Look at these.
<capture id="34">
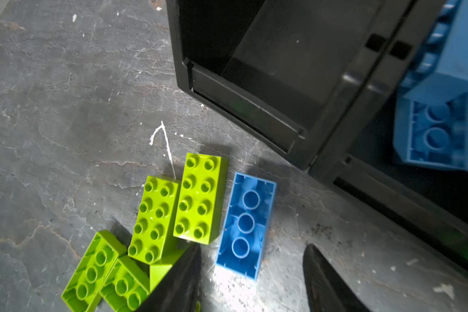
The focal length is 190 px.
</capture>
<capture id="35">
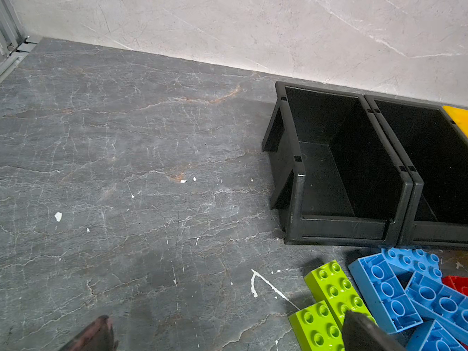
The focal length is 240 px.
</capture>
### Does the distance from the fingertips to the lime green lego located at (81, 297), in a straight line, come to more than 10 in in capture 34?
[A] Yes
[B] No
B

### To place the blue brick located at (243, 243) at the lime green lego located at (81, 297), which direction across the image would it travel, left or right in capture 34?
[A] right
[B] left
B

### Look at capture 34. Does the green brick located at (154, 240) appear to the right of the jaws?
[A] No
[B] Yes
A

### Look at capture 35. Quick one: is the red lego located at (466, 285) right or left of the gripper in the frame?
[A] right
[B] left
A

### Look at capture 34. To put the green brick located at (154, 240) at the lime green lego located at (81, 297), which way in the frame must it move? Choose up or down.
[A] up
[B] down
B

